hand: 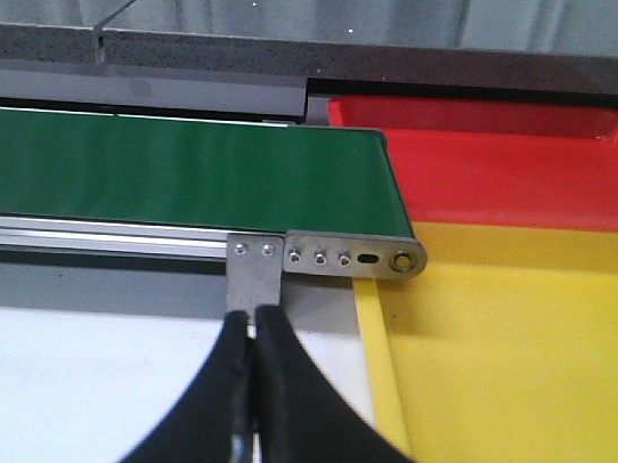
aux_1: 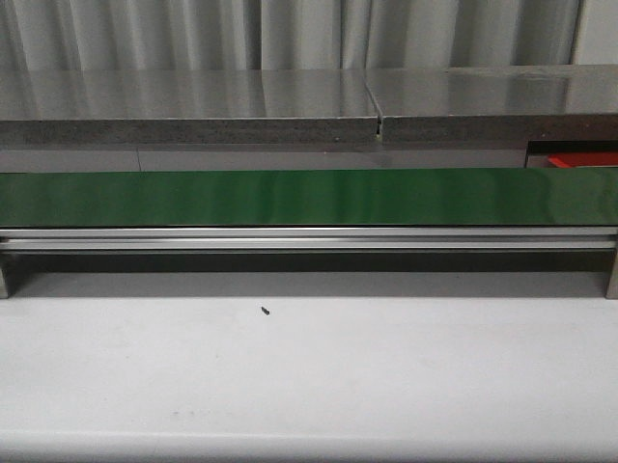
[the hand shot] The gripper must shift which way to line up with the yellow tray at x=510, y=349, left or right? That's right.
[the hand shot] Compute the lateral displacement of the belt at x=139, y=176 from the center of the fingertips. Something like 7.7 cm to the left.
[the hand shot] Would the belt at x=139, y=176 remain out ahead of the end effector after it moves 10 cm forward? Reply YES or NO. YES
